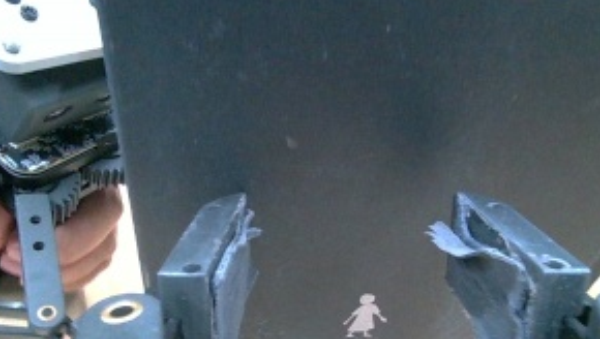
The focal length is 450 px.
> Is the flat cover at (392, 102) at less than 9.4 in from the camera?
yes
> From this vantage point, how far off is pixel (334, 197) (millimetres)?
116 mm
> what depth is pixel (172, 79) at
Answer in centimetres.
9.4 cm
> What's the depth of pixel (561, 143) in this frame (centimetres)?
11.0 cm
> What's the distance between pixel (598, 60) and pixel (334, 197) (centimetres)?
6.7 cm
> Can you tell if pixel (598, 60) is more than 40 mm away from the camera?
yes
